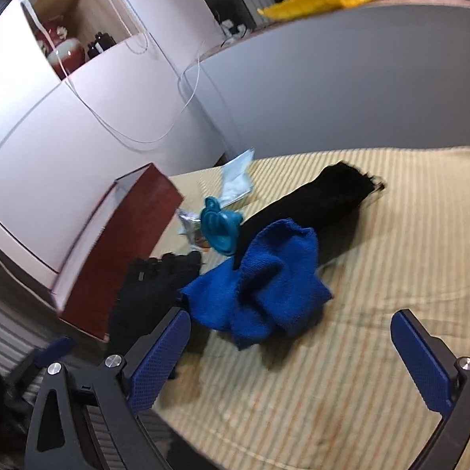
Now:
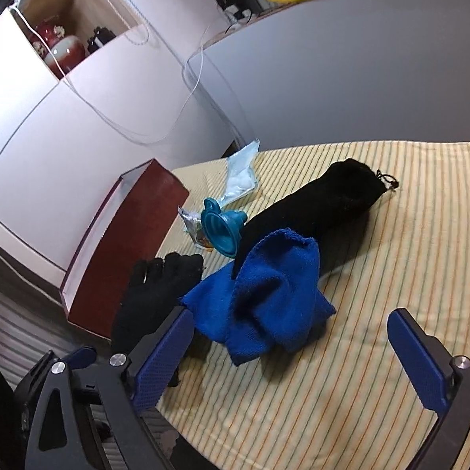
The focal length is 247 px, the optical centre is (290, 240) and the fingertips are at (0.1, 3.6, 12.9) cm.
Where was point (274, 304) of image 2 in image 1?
[275, 289]
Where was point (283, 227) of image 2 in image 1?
[284, 217]
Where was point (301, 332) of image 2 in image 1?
[301, 315]
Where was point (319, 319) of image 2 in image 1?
[318, 304]
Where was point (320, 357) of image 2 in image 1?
[319, 342]
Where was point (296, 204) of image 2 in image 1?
[291, 205]
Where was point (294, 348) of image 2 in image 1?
[294, 332]
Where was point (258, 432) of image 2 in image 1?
[259, 421]
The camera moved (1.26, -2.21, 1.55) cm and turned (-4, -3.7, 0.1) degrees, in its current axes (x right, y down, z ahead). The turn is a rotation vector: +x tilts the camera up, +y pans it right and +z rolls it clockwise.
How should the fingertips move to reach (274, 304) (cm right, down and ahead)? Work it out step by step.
In image 1: (275, 289)
Lens distortion: small
Without the rotation = (275, 289) rotated by (4, 3.7, -0.1) degrees = (291, 271)
Disparity in y = 271 - 304 = -33 px
Pixels from centre = 271 - 240 = 31 px
Depth = (focal length * move down - pixels from centre * move ahead) / disparity = (247 * (-2.21) - 31 * 1.55) / (-33) = (-545.87 - 48.05) / (-33) = -593.92 / (-33) = 18.0 cm
Right of the camera = (x - centre x) * depth / focal length = (274 - 290) * 18.0 / 247 = -1.2 cm
Down from the camera = (y - centre y) * depth / focal length = (304 - 240) * 18.0 / 247 = 4.7 cm
Offset = (right, down, depth) - fingertips = (-1.2, 4.7, 18.0) - (0.1, 3.6, 12.9) = (-1.3, 1.1, 5.1) cm
Between the fingers? no
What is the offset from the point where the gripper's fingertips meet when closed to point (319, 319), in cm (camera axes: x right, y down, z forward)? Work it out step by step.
In image 1: (318, 304)
Lens distortion: small
Without the rotation = (318, 304) rotated by (4, 3.7, -0.1) degrees = (334, 286)
Disparity in y = 286 - 319 = -33 px
Pixels from centre = 286 - 240 = 46 px
Depth = (focal length * move down - pixels from centre * move ahead) / disparity = (247 * (-2.21) - 46 * 1.55) / (-33) = (-545.87 - 71.3) / (-33) = -617.17 / (-33) = 18.7 cm
Right of the camera ~ 2.3 cm
Down from the camera ~ 6.3 cm
Offset = (right, down, depth) - fingertips = (2.3, 6.3, 18.7) - (0.1, 3.6, 12.9) = (2.2, 2.7, 5.8) cm
Between the fingers? no
